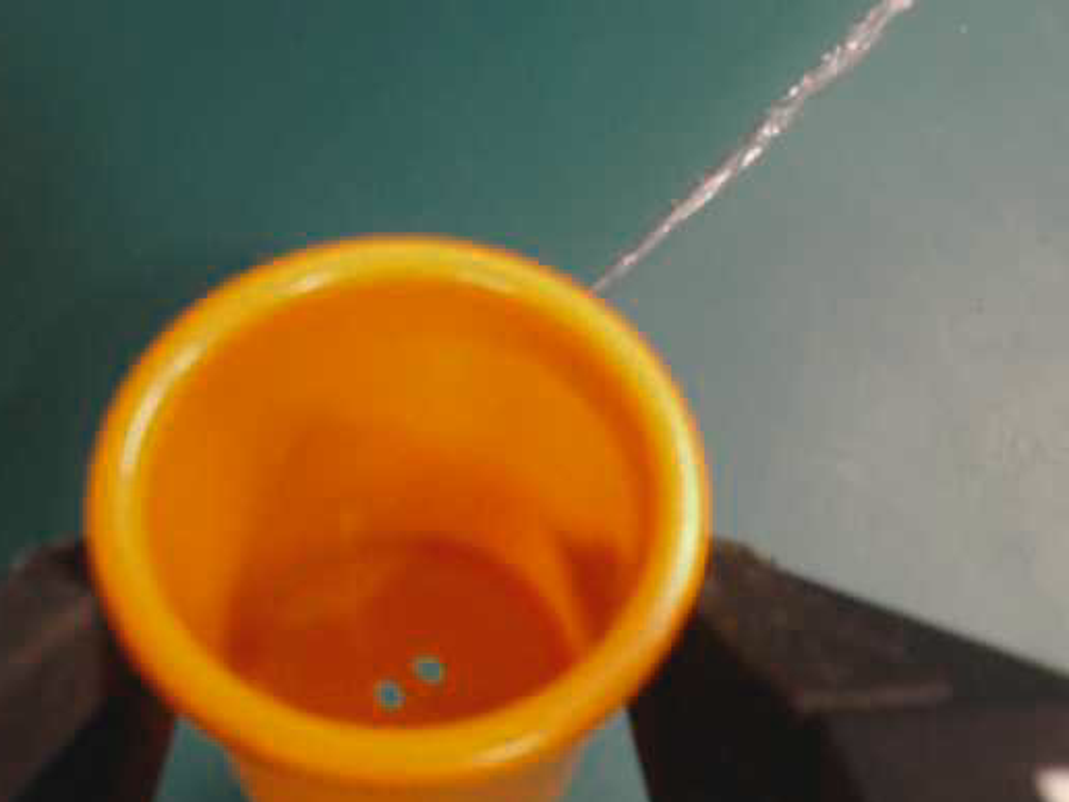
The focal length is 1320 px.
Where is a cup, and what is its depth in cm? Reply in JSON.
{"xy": [398, 498], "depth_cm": 15.5}
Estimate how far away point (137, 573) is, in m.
0.112
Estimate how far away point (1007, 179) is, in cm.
22.5
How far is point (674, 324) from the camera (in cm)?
21.6
